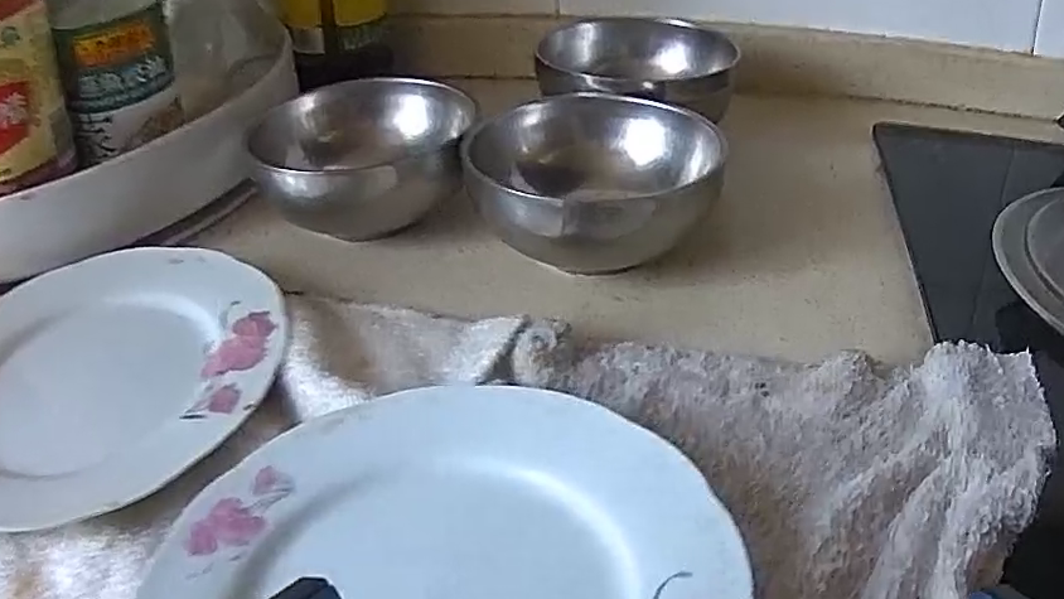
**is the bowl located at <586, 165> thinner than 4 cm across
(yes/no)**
No.

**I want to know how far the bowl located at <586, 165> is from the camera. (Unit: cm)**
43.2 cm.

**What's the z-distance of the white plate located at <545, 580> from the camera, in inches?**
10.1 in.

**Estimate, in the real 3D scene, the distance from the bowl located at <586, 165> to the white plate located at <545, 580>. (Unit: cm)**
23.2 cm.

